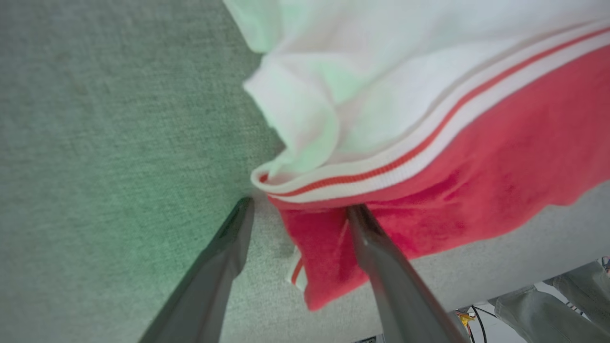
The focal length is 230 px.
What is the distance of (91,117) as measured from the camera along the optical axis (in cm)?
7.9

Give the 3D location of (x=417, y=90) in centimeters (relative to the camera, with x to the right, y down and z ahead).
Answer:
(4.0, -2.6, 8.1)

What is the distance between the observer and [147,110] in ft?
0.26

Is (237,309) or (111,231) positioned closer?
(111,231)

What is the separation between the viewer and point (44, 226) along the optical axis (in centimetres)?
9.0

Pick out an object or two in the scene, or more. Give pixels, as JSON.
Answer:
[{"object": "garment", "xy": [476, 156]}]

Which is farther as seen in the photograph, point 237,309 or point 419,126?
point 237,309

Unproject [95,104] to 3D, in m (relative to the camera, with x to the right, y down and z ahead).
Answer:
(-0.070, -0.021, 0.077)

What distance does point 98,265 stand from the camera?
10.0 cm

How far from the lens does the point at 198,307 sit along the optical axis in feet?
0.19

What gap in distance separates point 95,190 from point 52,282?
0.06m

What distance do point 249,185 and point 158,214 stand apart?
39 mm

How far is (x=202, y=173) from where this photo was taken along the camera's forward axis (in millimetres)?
91

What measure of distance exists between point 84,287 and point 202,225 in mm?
65

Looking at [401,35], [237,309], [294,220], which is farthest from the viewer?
[237,309]

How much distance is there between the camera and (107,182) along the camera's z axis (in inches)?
3.44

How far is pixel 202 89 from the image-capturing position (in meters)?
0.08
